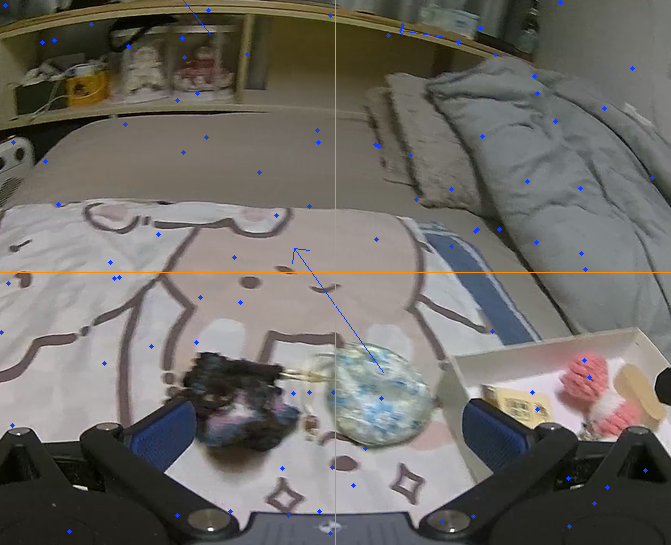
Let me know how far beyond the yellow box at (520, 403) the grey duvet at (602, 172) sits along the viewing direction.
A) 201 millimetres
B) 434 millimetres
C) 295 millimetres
C
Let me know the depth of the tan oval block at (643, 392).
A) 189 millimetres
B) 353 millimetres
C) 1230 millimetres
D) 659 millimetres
B
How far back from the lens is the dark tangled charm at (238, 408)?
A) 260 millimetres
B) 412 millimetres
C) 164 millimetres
A
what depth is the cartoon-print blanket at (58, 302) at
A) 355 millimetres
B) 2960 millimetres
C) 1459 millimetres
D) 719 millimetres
A
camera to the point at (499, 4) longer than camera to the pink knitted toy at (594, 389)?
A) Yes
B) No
A
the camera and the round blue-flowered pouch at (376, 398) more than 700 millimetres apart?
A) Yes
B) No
B
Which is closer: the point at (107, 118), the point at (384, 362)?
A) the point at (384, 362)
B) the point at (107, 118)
A
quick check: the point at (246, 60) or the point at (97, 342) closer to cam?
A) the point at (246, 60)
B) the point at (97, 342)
B
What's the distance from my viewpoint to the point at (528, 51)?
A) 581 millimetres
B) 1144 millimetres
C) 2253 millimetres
B
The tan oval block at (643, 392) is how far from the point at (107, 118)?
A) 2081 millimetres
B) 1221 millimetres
B
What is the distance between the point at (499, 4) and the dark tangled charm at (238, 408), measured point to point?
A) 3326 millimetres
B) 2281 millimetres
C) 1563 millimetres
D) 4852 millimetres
C
